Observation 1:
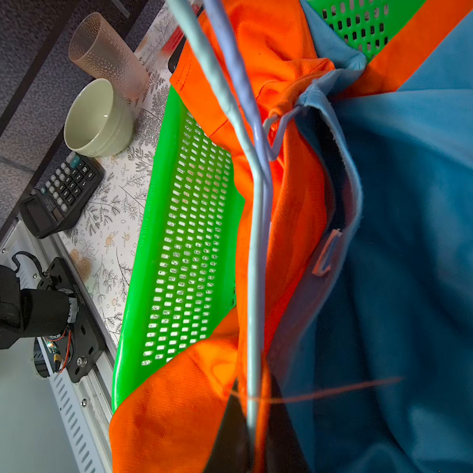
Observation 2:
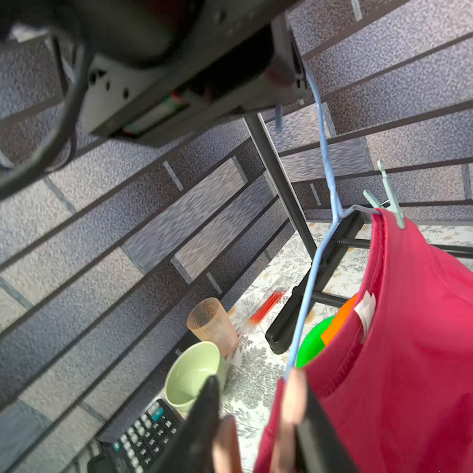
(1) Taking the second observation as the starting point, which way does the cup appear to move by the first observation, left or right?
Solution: Left
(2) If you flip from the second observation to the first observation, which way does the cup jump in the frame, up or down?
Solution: Up
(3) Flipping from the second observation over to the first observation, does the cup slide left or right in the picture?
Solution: Left
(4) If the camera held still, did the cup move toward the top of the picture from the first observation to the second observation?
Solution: No
